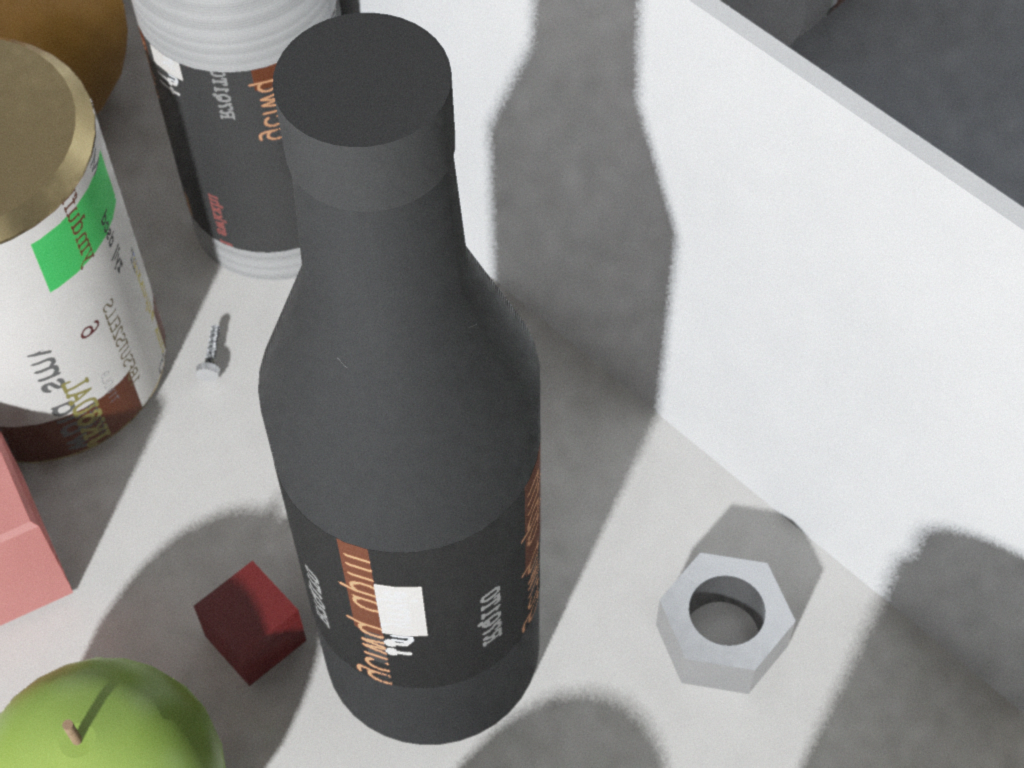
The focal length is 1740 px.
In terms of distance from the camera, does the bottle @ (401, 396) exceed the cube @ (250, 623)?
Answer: No.
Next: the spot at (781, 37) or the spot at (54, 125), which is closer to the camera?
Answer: The spot at (54, 125) is the nearer one.
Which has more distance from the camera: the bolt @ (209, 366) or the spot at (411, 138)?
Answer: Looks like the bolt @ (209, 366).
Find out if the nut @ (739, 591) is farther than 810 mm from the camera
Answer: No.
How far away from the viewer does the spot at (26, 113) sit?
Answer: Close to 447 mm.
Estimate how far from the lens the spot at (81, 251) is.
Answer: Maybe 455 mm.
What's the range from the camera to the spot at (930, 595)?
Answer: I'd say 471 mm.
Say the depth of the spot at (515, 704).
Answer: Estimated at 475 mm.
